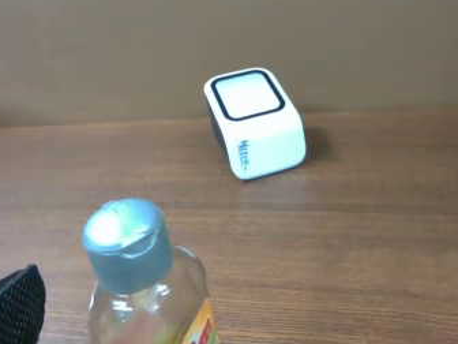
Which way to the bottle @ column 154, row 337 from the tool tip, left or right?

Left.

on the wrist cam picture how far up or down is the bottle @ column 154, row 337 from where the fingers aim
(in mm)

77 mm down.

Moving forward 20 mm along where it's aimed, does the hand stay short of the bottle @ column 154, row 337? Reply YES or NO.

YES.

